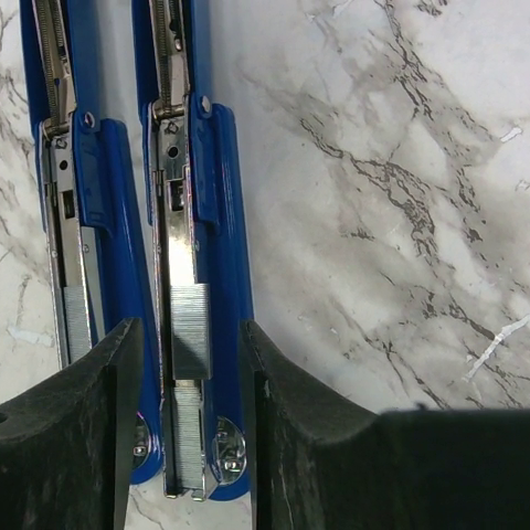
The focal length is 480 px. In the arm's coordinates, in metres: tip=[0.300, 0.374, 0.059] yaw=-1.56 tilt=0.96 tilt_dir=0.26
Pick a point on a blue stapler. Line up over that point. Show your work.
Blue stapler: pixel (81, 140)
Going straight down, the gripper lands at: (204, 325)
Offset right in the picture ≈ -0.052 m
Offset up in the picture ≈ 0.070 m
Picture right, in the arm's axes = (cos(yaw), sin(yaw)) = (cos(-1.56), sin(-1.56)) = (0.011, -1.000)
Picture up, in the arm's axes = (-sin(yaw), cos(yaw)) = (1.000, 0.011)
Move = offset right · picture right + offset up · picture up = -0.052 · (0.011, -1.000) + 0.070 · (1.000, 0.011) = (0.069, 0.053) m
Target = tip + move = (0.300, 0.374) + (0.069, 0.053) = (0.369, 0.427) m
Distance to move = √(0.069² + 0.053²) = 0.087 m
Lined up before the move (within 0.02 m)? 0.087 ≥ 0.02, so no
